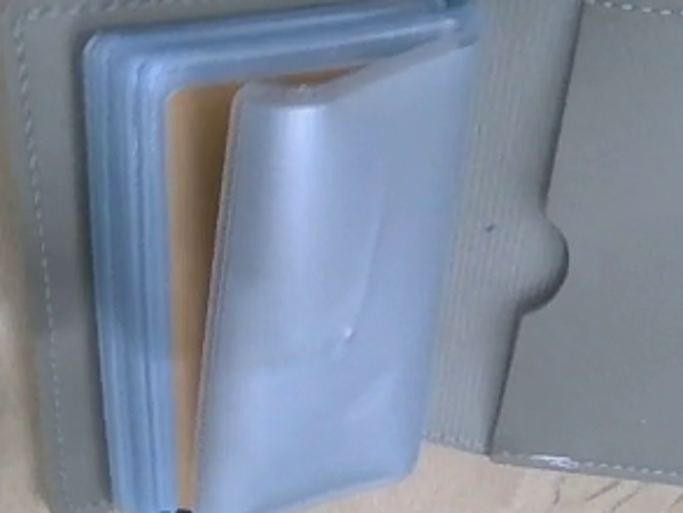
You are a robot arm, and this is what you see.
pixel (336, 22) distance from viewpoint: 16 cm
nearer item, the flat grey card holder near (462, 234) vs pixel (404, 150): pixel (404, 150)
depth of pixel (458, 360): 21 cm
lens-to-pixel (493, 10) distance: 18 cm
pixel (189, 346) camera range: 18 cm
